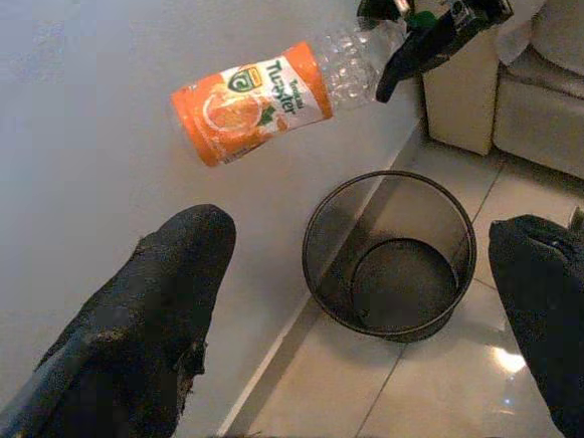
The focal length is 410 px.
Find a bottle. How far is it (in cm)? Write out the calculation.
Position in the image: (235, 108)
Edge pixels: (185, 133), (402, 41)
Size in pixels = √((402 − 185)² + (133 − 41)²) = 236 px
Physical size ≈ 15.2 cm
Distance from the camera = focal length × physical size ÷ size in pixels = 410 × 15.2 ÷ 236 = 26.4 cm
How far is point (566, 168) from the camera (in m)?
0.874
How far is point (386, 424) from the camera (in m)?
0.746
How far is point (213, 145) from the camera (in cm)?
26.6
